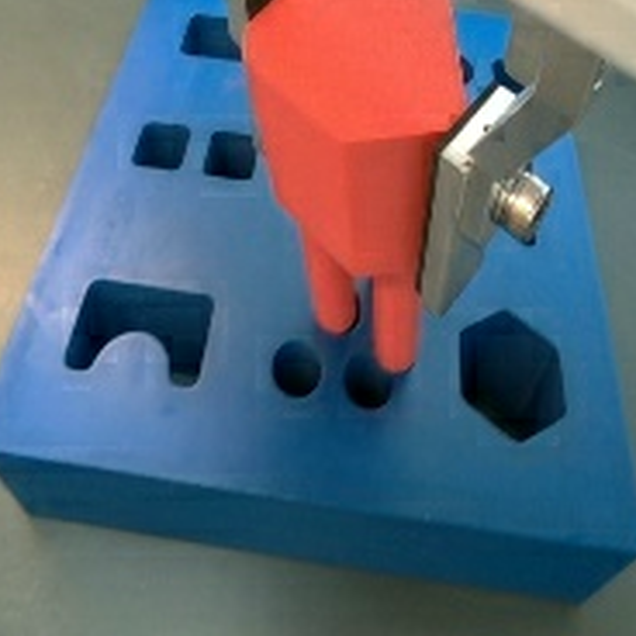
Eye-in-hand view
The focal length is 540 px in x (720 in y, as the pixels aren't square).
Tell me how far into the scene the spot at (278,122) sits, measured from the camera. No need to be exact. 128mm
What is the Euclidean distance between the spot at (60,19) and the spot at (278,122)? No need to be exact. 320mm
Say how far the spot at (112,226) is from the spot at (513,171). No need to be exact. 175mm
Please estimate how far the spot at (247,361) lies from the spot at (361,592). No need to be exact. 83mm
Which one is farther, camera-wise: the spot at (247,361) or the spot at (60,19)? the spot at (60,19)
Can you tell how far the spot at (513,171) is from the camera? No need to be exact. 108mm
